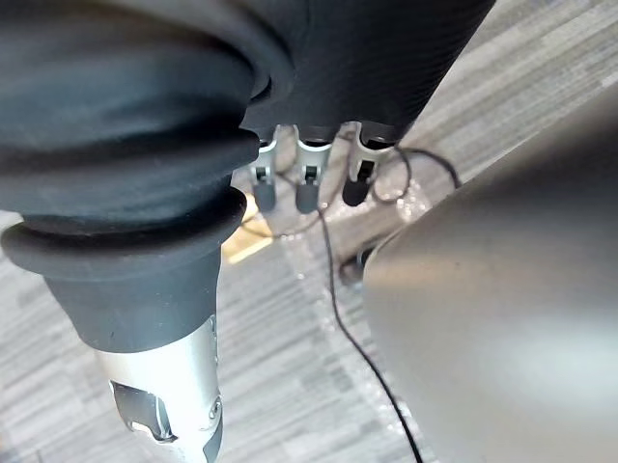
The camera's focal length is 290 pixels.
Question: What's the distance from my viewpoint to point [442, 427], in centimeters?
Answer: 10.7 centimeters.

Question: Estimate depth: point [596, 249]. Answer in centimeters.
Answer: 6.1 centimeters.

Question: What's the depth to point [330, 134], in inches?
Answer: 5.1 inches.

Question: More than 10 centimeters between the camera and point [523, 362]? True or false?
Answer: False.

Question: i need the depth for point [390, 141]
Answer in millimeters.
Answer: 111 millimeters.

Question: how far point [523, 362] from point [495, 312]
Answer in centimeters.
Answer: 1.3 centimeters.

